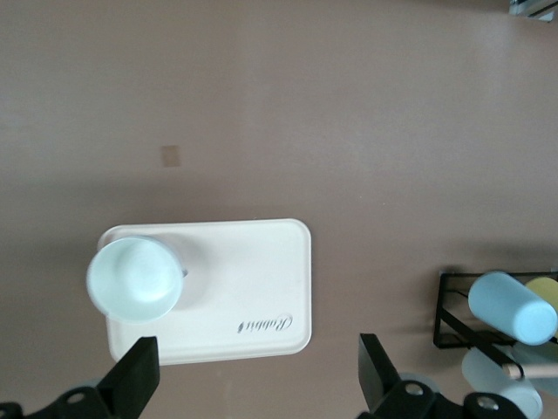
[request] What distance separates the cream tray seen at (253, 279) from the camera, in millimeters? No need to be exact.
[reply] 520 millimeters
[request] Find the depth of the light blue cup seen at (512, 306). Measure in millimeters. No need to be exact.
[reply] 420 millimeters
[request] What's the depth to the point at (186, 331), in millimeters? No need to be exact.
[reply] 522 millimeters
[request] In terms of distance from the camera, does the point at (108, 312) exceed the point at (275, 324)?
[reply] nope
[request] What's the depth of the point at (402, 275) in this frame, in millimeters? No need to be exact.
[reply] 551 millimeters
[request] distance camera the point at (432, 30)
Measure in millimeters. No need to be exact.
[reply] 488 millimeters
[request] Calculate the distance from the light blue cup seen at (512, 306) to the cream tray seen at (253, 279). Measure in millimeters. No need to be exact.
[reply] 348 millimeters
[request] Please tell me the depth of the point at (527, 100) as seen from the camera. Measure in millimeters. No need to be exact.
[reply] 524 millimeters
